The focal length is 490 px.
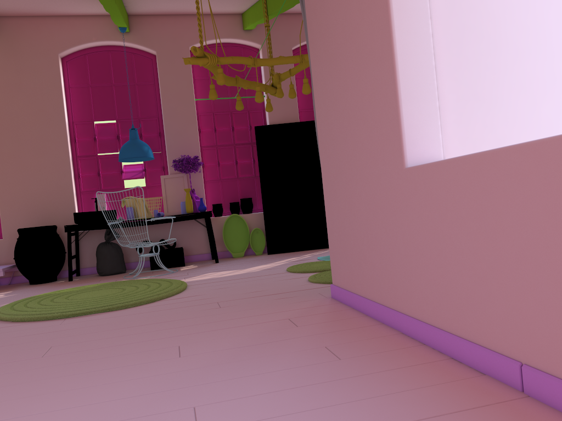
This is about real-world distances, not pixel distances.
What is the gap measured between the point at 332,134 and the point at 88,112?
18.9ft

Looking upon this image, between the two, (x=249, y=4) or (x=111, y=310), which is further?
(x=249, y=4)

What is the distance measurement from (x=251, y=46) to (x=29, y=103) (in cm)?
375

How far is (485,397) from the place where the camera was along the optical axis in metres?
1.81

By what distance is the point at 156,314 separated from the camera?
400cm

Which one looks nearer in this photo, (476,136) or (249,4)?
(476,136)

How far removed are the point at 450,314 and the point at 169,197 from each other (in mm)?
6331

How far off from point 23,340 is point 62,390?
1.42m

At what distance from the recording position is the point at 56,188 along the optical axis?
7.67 meters

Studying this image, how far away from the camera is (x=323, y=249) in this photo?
7959 millimetres

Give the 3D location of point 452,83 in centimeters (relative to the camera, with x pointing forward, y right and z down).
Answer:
(272, 96, -74)

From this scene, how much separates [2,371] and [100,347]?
551 mm

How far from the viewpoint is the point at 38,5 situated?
6.67m

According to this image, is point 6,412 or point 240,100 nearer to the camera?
point 6,412

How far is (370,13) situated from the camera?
278cm

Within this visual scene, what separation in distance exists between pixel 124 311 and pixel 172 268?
3192mm

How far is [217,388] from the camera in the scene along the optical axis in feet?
7.21

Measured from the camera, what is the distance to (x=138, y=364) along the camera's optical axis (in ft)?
8.77

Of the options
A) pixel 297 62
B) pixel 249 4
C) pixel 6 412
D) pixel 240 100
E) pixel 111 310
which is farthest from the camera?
pixel 249 4

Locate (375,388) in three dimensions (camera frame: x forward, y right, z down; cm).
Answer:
(201, 39, 71)

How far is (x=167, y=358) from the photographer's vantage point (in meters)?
2.74

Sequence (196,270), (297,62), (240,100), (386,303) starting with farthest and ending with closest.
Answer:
(196,270), (240,100), (297,62), (386,303)

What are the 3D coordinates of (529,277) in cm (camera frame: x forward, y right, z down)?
(175, 89, 22)
